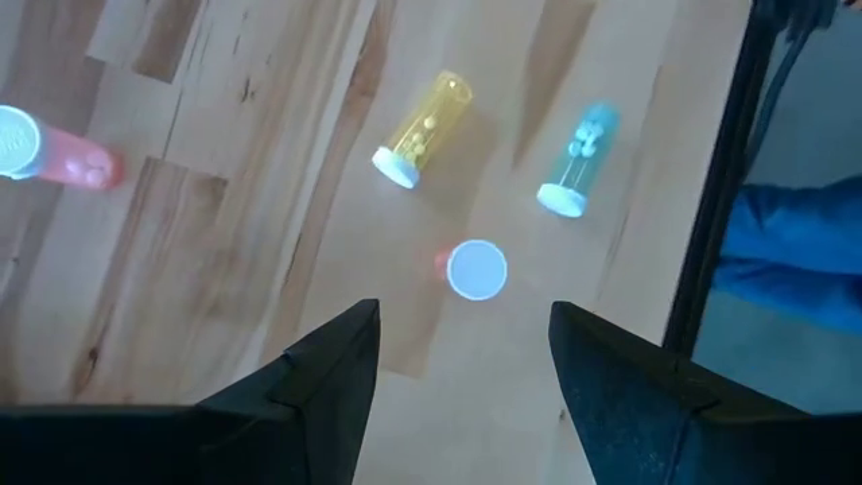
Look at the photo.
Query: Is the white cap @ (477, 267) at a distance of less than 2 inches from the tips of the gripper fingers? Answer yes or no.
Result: no
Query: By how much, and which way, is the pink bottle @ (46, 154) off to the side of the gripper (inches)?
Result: Roughly 6.7 inches to the left for the pink bottle @ (46, 154).
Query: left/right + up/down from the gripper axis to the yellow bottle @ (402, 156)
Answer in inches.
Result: The alignment correction needed for the yellow bottle @ (402, 156) in the tool frame is 1.1 inches to the left and 0.8 inches up.
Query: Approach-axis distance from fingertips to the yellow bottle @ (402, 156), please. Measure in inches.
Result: 5.2 inches in the pointing direction.
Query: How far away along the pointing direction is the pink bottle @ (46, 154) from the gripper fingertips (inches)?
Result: Something like 3.2 inches.
